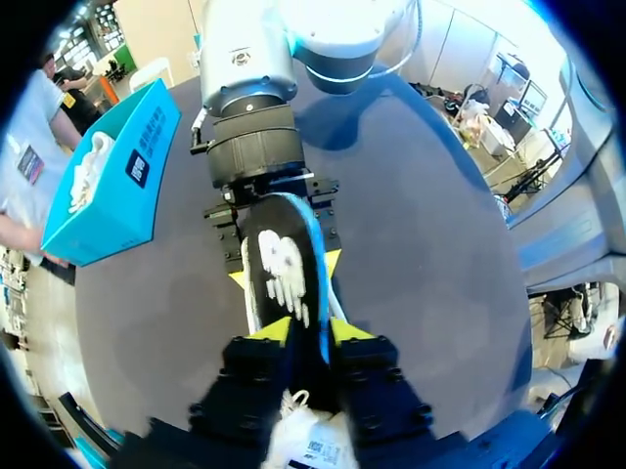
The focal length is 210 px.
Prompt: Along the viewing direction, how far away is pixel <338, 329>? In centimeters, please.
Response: 9.8

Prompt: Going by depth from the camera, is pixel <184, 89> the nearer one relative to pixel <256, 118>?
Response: No

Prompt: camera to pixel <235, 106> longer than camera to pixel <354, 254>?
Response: No

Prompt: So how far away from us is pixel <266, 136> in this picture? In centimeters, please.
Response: 10.9

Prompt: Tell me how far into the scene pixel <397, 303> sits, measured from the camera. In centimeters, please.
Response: 23.7

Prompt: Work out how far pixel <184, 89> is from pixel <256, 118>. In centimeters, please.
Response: 65.1

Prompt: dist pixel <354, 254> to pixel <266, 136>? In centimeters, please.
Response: 19.0

